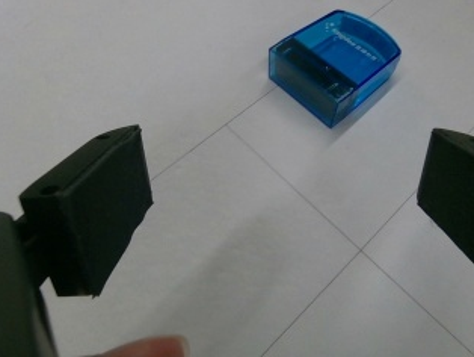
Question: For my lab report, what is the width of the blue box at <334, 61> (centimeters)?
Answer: 6.0

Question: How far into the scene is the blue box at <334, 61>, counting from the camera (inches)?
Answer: 6.9

